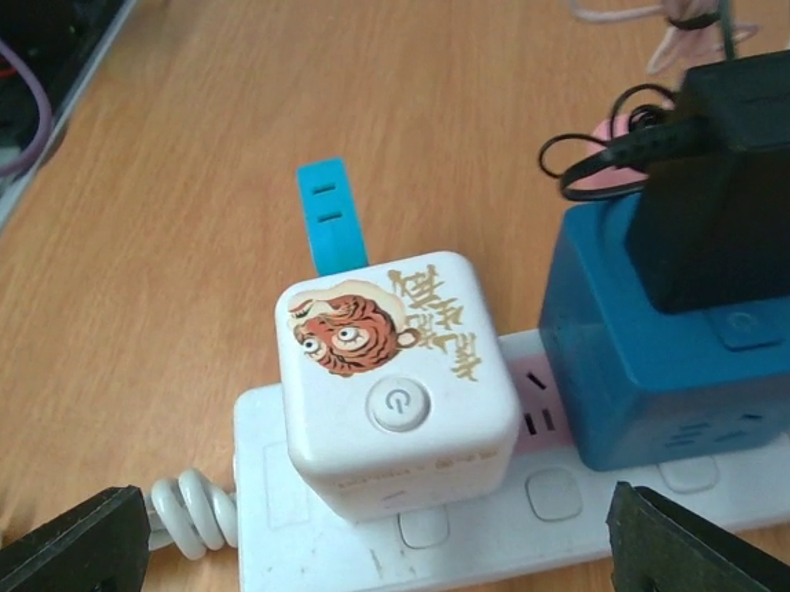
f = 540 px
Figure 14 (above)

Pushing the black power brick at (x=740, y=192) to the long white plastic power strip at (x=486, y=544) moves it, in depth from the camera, farther
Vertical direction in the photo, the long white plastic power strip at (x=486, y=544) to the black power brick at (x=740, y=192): up.
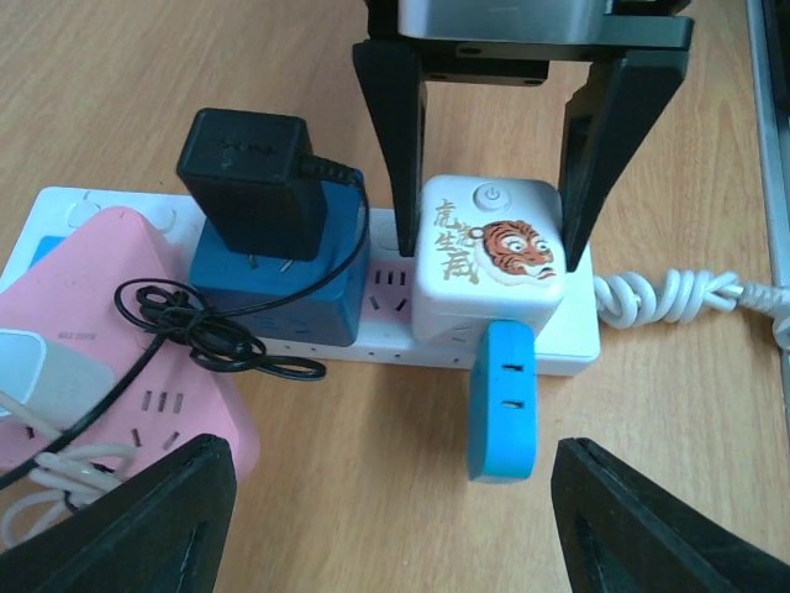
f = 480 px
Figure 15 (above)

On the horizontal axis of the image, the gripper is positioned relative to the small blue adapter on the left.
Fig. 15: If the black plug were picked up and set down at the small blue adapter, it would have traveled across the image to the right.
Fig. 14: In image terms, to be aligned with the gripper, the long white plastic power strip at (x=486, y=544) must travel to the left.
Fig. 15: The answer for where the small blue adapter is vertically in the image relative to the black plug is down.
